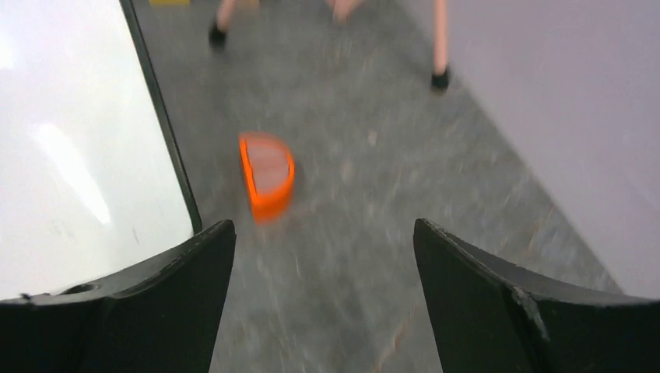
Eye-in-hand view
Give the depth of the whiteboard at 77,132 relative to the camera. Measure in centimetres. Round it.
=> Maybe 19 cm.
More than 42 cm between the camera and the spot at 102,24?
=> no
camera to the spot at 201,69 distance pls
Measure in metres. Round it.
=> The depth is 0.37 m.
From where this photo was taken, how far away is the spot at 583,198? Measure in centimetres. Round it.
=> It's 32 cm away.
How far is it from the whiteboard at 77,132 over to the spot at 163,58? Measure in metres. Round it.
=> approx 0.23 m
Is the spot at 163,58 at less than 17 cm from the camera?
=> no
